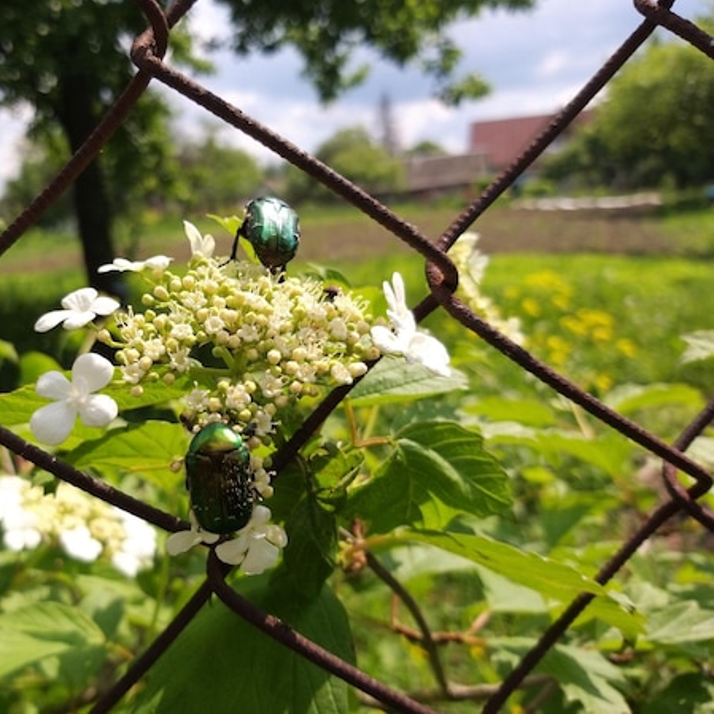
Assess if the green leaf located at <536, 574> is at a larger distance from the camera than the shiny green beetle located at <220, 479>. Write 1 for yes and 0 for no. 1
At what distance from the camera does pixel <264, 212> appear in cm? Digits only. 22.6
distance pixel <279, 336> and the green leaf located at <536, 574>
I need it in cm. Digits only. 7.5
how far away is pixel <312, 490> from the camera in this shot
I need it in cm. Digits only. 23.5
Is pixel <495, 490> less than 50 centimeters from the camera? Write 1 for yes and 0 for no. 1
